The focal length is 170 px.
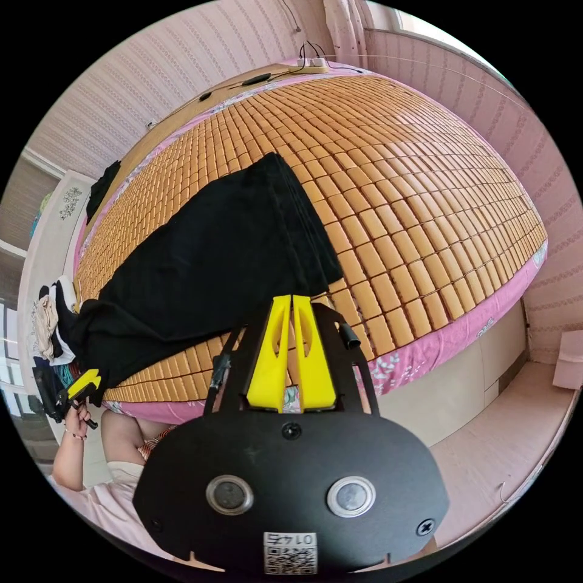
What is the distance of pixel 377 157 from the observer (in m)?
0.18

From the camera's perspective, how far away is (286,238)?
190 mm

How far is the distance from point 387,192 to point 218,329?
274 millimetres

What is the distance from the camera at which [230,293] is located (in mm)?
198

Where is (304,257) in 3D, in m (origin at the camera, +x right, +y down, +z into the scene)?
(0.014, -0.043, 0.183)

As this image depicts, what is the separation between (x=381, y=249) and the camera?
0.17 metres

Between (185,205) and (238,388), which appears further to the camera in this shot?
(185,205)

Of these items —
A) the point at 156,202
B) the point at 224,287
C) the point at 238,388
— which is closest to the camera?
the point at 238,388

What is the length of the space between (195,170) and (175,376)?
1.325ft

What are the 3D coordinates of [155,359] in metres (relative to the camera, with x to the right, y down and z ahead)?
(-0.226, 0.103, 0.217)

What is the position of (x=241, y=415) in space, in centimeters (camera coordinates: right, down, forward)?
(-1.7, 3.9, 4.7)

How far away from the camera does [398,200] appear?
16.8cm

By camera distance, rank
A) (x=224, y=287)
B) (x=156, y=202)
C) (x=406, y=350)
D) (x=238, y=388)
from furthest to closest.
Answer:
(x=156, y=202) → (x=224, y=287) → (x=406, y=350) → (x=238, y=388)

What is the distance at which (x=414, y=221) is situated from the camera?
0.524ft

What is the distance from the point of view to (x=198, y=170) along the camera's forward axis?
0.907 feet

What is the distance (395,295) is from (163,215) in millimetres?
433

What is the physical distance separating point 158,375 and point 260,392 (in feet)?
0.93

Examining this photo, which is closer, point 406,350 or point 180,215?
point 406,350

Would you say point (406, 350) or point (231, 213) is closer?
point (406, 350)

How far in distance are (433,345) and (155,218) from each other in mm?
531

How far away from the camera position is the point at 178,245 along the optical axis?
0.740ft

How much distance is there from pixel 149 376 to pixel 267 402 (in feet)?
1.03

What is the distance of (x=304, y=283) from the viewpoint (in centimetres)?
17.8
